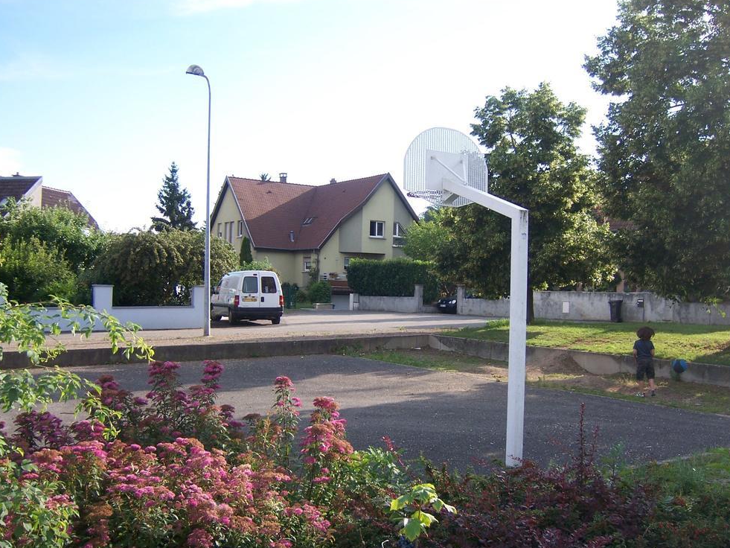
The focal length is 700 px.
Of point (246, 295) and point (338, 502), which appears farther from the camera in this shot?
point (246, 295)

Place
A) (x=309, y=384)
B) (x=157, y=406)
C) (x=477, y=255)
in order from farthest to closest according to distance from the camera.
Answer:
1. (x=477, y=255)
2. (x=309, y=384)
3. (x=157, y=406)

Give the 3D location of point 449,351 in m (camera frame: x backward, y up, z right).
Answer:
(-19.98, -2.22, 2.43)

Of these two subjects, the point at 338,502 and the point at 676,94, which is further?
the point at 676,94

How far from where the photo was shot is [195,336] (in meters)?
21.0

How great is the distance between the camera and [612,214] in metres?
16.5

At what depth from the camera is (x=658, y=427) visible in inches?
391

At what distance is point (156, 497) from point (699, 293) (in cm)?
1328

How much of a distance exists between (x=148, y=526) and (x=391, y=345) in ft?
54.8

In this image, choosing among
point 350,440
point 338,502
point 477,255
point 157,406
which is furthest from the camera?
point 477,255

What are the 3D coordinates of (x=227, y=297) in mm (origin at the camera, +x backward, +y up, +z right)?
(-28248, -950, -5582)

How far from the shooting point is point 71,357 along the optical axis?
1492 centimetres

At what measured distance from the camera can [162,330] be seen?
23.8m

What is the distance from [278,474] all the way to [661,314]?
28031 millimetres

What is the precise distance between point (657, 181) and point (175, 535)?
13.9 m

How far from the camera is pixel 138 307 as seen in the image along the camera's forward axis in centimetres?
2379

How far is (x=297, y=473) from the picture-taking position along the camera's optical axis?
5.02m

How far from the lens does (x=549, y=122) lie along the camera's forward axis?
20.9 metres

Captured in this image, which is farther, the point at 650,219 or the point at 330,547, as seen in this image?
the point at 650,219

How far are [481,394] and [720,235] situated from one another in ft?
17.6

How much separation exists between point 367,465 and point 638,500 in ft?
6.04

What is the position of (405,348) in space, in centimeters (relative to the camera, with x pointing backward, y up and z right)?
(-2041, -216, 120)

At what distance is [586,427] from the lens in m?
9.58
